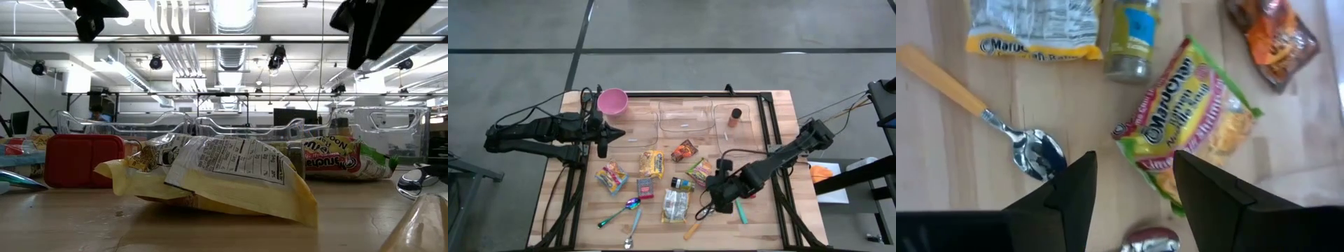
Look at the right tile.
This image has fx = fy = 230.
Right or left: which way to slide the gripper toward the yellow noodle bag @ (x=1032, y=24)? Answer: left
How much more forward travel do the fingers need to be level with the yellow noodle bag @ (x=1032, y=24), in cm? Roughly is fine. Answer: 11 cm
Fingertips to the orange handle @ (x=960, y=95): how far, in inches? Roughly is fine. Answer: 8 in
